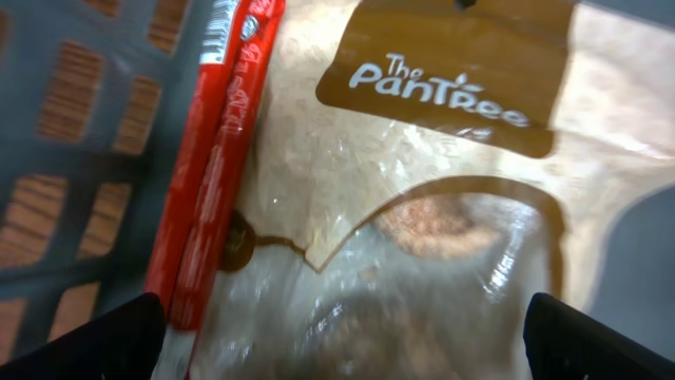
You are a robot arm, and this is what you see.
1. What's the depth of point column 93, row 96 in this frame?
Roughly 3.8 in.
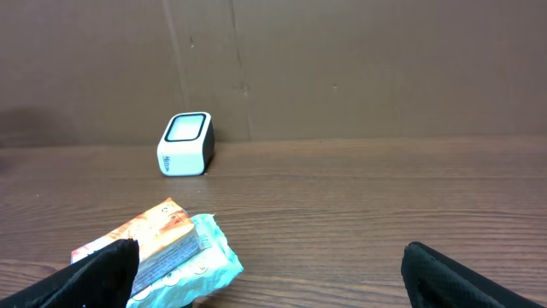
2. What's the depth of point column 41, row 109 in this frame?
Roughly 28.6 in.
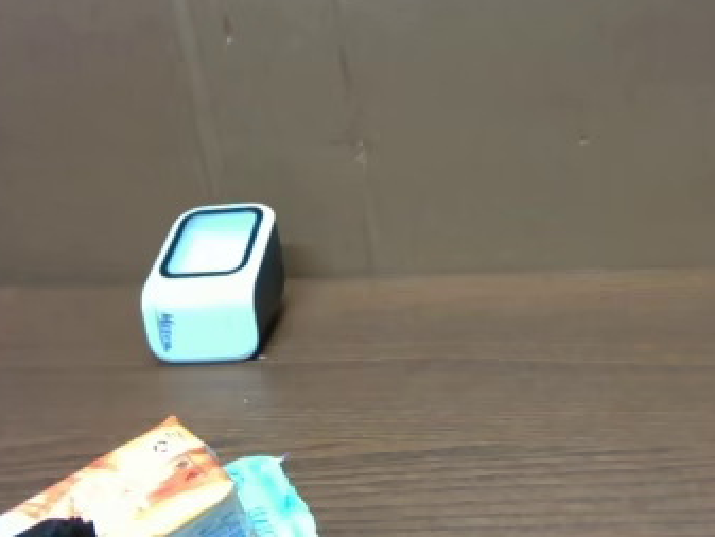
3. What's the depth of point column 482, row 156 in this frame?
Roughly 23.0 in.
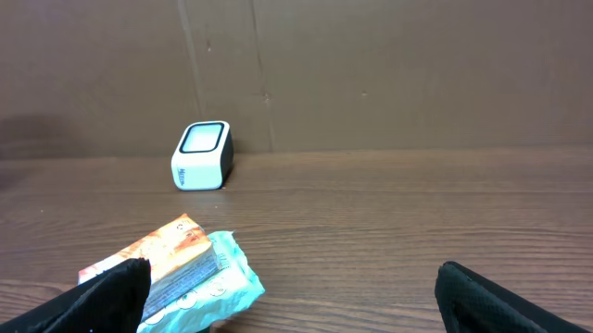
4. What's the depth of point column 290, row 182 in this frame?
Roughly 20.5 in.
